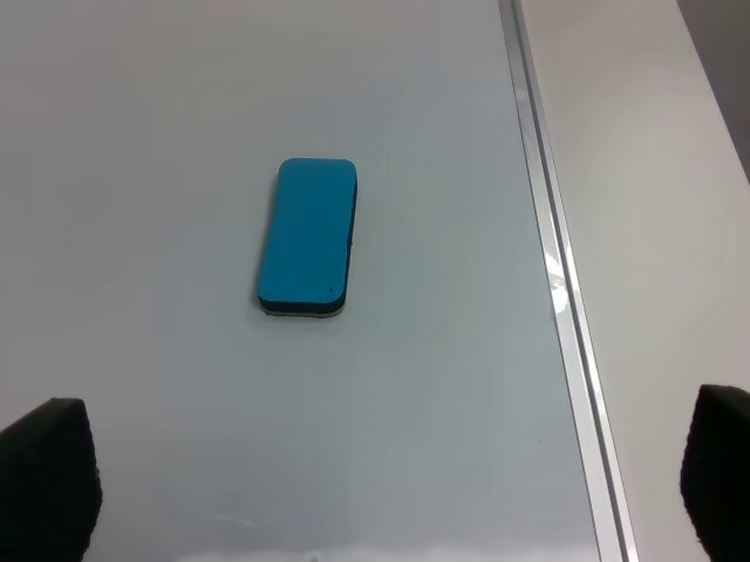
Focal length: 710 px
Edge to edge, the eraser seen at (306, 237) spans 5.2 cm.
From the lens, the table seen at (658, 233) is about 46.0 cm away.
